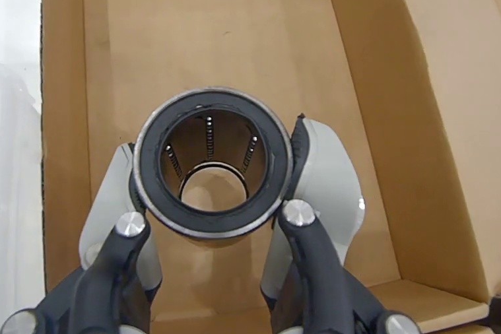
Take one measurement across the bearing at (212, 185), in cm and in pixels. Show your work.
True span ≈ 5.2 cm
Edge pixels: (212, 87), (212, 240)
Span in pixels = 240 − 87 = 153 px
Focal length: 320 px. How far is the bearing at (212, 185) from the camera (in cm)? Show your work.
Depth = focal length × true span / span in pixels = 320 × 5.2 / 153 = 10.9 cm
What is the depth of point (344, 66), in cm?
24.8
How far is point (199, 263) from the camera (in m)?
0.206
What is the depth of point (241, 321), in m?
0.187
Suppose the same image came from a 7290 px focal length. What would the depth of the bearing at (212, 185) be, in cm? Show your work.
Depth = focal length × true span / span in pixels = 7290 × 5.2 / 153 = 247.8 cm
